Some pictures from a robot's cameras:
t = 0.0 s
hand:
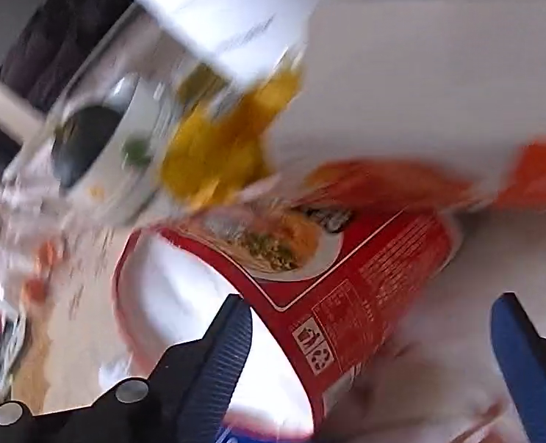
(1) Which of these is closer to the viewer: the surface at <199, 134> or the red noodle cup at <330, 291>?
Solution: the red noodle cup at <330, 291>
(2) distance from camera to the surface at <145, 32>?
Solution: 52.5 centimeters
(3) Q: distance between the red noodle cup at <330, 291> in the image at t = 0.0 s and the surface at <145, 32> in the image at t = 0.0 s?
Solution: 49.6 centimeters
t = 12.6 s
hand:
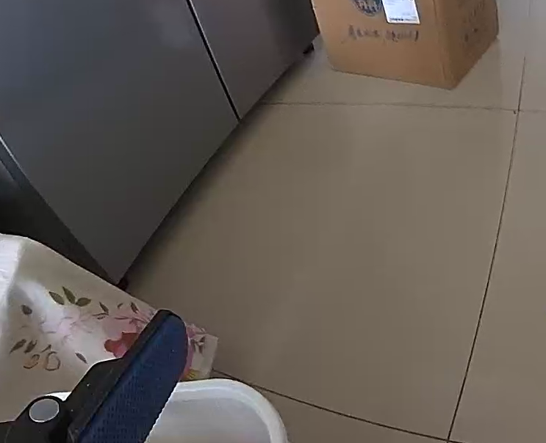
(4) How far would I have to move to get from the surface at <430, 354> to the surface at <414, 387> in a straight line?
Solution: 4.6 centimeters
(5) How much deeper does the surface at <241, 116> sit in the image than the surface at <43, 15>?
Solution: 39.7 centimeters
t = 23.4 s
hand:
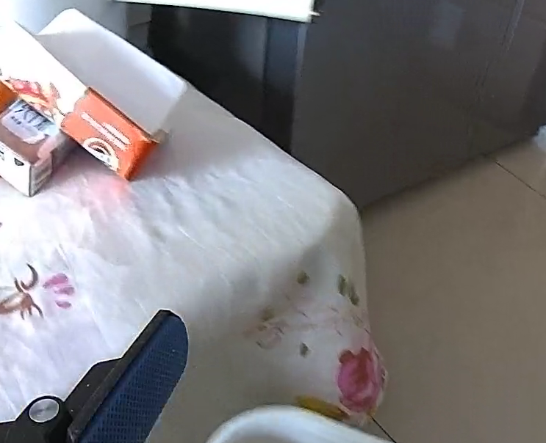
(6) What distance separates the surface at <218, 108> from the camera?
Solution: 37.8 centimeters
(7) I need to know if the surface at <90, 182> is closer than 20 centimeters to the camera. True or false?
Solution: false
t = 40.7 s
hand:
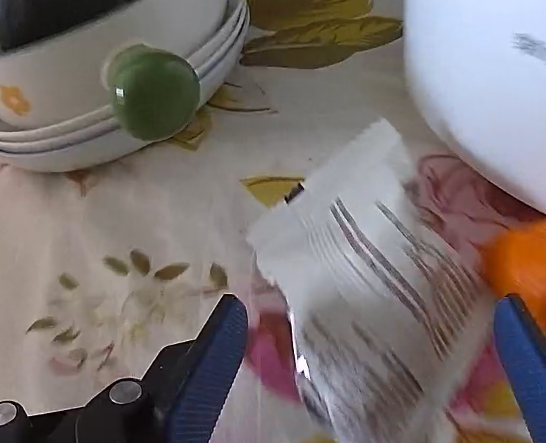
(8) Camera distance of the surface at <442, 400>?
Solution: 12.4 centimeters
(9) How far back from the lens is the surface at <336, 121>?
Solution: 20.9 centimeters
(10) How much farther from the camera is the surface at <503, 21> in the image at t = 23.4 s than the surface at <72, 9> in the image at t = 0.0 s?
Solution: 12.7 centimeters
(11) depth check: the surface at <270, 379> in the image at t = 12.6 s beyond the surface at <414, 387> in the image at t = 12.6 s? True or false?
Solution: true
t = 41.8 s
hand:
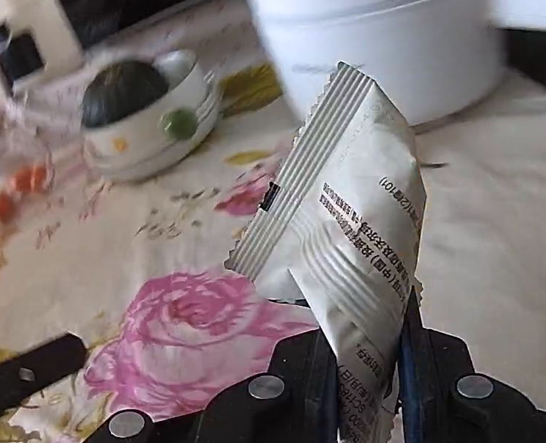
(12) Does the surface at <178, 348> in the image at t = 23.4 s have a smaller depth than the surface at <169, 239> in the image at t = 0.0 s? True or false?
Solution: true
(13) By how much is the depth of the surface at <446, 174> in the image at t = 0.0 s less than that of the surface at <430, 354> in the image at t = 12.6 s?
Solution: 35.8 centimeters
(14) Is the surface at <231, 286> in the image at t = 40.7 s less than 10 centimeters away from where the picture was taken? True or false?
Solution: false
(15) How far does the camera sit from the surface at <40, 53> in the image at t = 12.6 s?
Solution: 52.4 centimeters
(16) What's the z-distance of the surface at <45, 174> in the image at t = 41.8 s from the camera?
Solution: 56.5 centimeters
